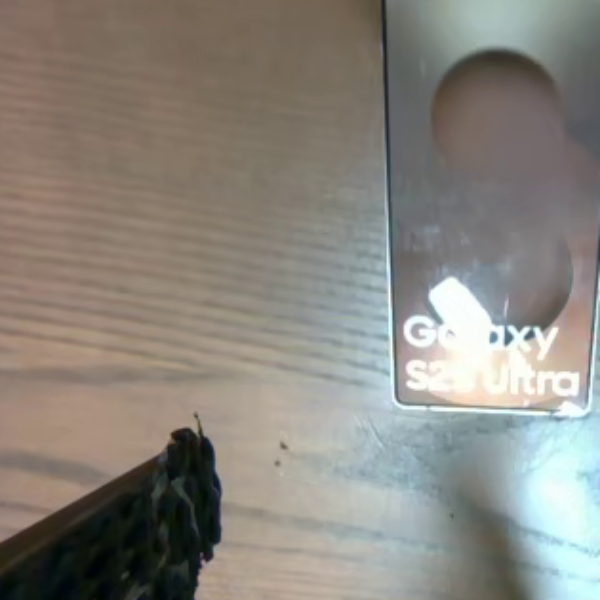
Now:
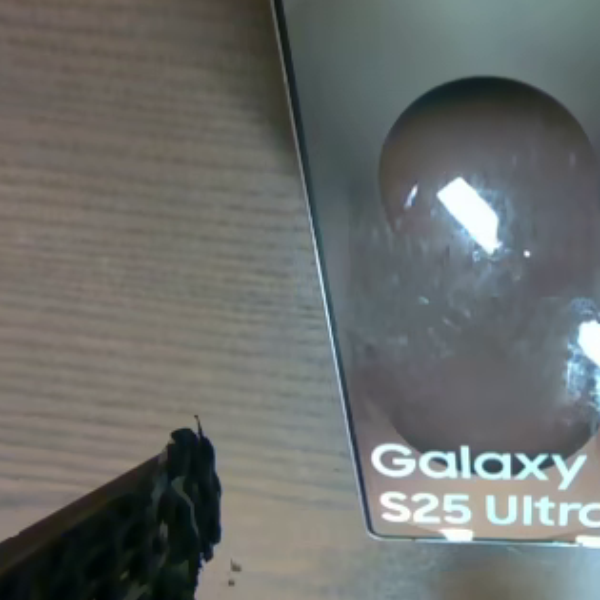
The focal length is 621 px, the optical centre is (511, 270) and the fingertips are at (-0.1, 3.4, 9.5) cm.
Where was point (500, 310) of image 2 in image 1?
[501, 208]
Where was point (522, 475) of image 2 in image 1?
[512, 345]
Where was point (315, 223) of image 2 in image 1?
[389, 142]
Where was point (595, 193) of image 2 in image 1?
[562, 129]
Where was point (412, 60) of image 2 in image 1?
[457, 38]
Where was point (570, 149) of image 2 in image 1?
[546, 97]
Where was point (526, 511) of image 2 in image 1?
[513, 380]
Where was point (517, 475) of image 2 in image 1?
[508, 345]
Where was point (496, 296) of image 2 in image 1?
[499, 197]
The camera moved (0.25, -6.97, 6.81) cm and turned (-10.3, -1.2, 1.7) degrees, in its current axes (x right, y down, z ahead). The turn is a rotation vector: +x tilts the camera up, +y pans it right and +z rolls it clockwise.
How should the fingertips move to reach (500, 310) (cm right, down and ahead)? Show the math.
Same point in image 1: (501, 208)
Lens distortion: small
With the camera's turn undone = (501, 208) rotated by (10.3, 1.2, -1.7) degrees = (510, 92)
Parallax in y = 92 - 310 = -218 px
Pixels from centre = 92 - 270 = -178 px
Depth = (focal length × move down - pixels from centre × move ahead) / parallax = (621 × (-6.97) - (-178) × 6.81) / (-218) = (-4328.37 - (-1212.18)) / (-218) = -3116.19 / (-218) = 14.3 cm
Right of the camera = (x - centre x) × depth / focal length = (500 - 511) × 14.3 / 621 = -0.3 cm
Down from the camera = (y - centre y) × depth / focal length = (310 - 270) × 14.3 / 621 = 0.9 cm
Offset = (right, down, depth) - fingertips = (-0.3, 0.9, 14.3) - (-0.1, 3.4, 9.5) = (-0.2, -2.5, 4.8) cm
If I closed now, would that point be between the fingertips? no
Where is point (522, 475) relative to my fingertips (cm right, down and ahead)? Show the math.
Same point in image 1: (512, 345)
Lens distortion: small
With the camera's turn undone = (512, 345) rotated by (10.3, 1.2, -1.7) degrees = (526, 233)
Parallax in y = 233 - 475 = -242 px
Pixels from centre = 233 - 270 = -37 px
Depth = (focal length × move down - pixels from centre × move ahead) / parallax = (621 × (-6.97) - (-37) × 6.81) / (-242) = (-4328.37 - (-251.97)) / (-242) = -4076.4 / (-242) = 16.8 cm
Right of the camera = (x - centre x) × depth / focal length = (522 - 511) × 16.8 / 621 = 0.3 cm
Down from the camera = (y - centre y) × depth / focal length = (475 - 270) × 16.8 / 621 = 5.5 cm
Offset = (right, down, depth) - fingertips = (0.3, 5.5, 16.8) - (-0.1, 3.4, 9.5) = (0.4, 2.1, 7.3) cm
If I closed now, would that point be between the fingertips? no
